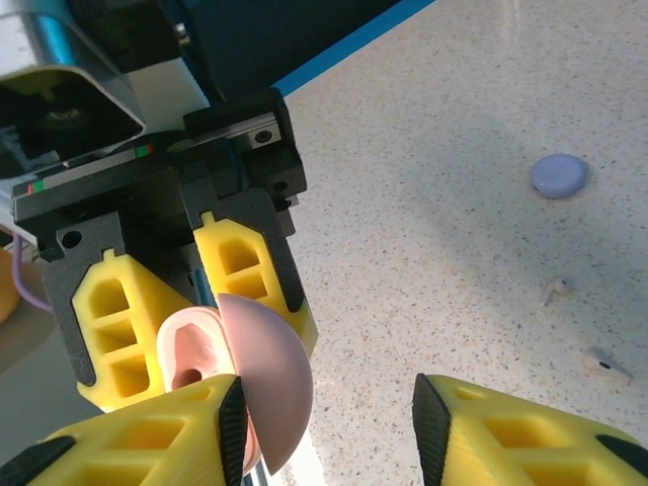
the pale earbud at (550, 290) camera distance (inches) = 14
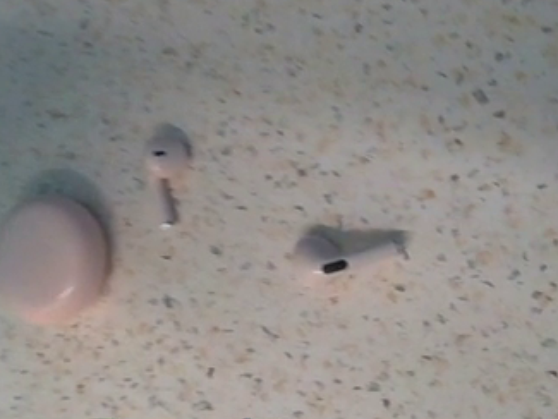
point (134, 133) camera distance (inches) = 10
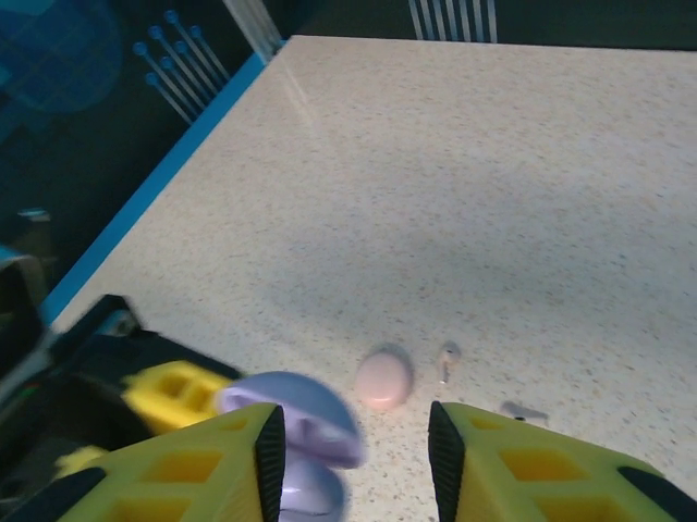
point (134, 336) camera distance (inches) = 7
